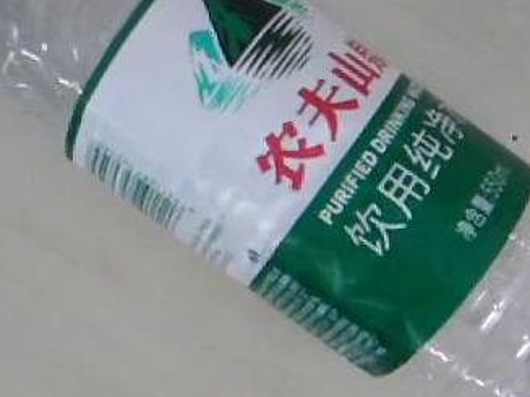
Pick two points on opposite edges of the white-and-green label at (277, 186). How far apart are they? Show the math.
Actual size ≈ 5.5 cm
Edge pixels: (219, 266), (374, 54)
Size in pixels = √((374 − 219)² + (266 − 54)²) = 263 px
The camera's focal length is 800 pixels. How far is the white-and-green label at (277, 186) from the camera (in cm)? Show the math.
Distance = focal length × actual size / size in pixels = 800 × 5.5 / 263 = 16.7 cm
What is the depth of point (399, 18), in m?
0.222
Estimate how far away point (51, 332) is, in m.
0.246
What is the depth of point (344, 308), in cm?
16.5
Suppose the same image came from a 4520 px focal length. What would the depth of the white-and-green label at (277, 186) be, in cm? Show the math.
Distance = focal length × actual size / size in pixels = 4520 × 5.5 / 263 = 94.5 cm
